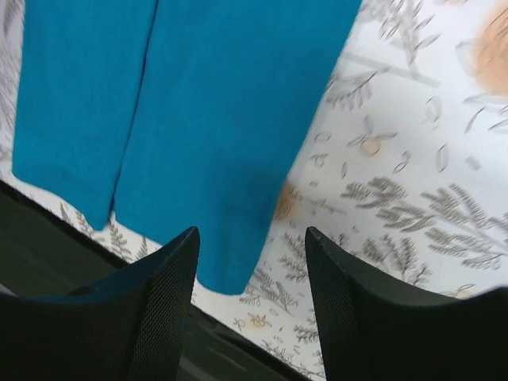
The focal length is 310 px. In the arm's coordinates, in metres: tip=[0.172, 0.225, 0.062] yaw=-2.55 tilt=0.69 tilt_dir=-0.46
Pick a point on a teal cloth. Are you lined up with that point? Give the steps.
Teal cloth: at (236, 73)
Spot straight below the gripper: (283, 203)
Error right in the image ≈ -0.028 m
Error up in the image ≈ 0.077 m
Image right, in the arm's axes = (cos(yaw), sin(yaw)) = (cos(-2.55), sin(-2.55)) = (-0.830, -0.558)
Image up, in the arm's axes = (-sin(yaw), cos(yaw)) = (0.558, -0.830)
Move = error right × image right + error up × image up = -0.028 × (-0.830, -0.558) + 0.077 × (0.558, -0.830) = (0.066, -0.048) m
Target = tip + move = (0.172, 0.225) + (0.066, -0.048) = (0.238, 0.177) m
Length of the move = √(0.066² + (-0.048)²) = 0.082 m
Lined up (within 0.02 m)? 0.082 ≥ 0.02, so no
